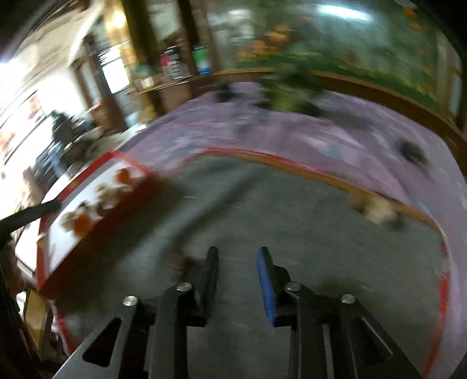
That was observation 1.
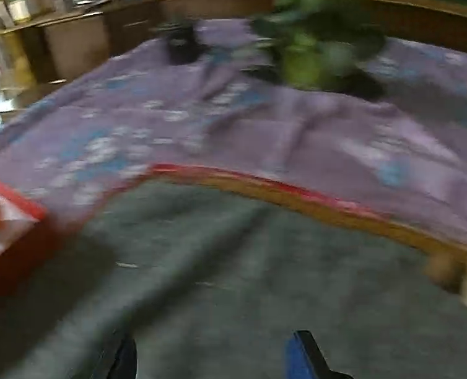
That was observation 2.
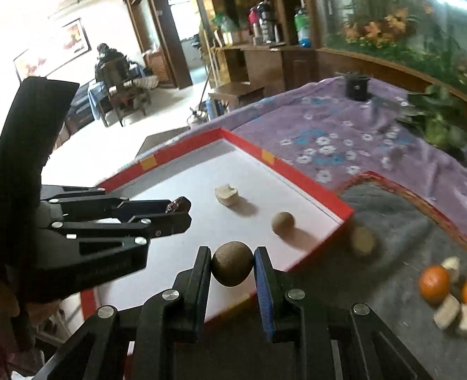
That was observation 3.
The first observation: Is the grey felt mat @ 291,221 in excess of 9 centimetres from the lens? Yes
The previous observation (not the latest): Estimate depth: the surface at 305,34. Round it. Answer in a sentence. The surface at 305,34 appears at a camera distance of 39 centimetres.
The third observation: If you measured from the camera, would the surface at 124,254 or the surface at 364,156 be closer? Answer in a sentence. In the comparison between the surface at 124,254 and the surface at 364,156, the closer to the camera is the surface at 124,254.
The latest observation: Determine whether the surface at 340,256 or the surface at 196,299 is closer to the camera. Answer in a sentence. Of the surface at 196,299 and the surface at 340,256, the one nearer the lens is the surface at 196,299.
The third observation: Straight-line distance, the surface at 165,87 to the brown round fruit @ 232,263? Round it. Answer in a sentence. A straight line from the surface at 165,87 to the brown round fruit @ 232,263 would be 435 centimetres long.
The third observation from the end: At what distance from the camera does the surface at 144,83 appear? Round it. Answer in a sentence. Looking through the camera, the surface at 144,83 is about 146 centimetres away.
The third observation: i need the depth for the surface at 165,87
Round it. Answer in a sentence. The surface at 165,87 sits 372 centimetres from the camera.
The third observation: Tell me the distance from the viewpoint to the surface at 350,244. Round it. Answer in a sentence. The photo places the surface at 350,244 at a depth of 18 centimetres.
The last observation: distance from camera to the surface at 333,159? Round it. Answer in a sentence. Seen from the camera, the surface at 333,159 lies at a depth of 29 centimetres.
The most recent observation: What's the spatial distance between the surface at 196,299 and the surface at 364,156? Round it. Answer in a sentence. distance from the surface at 196,299 to the surface at 364,156 is roughly 32 centimetres
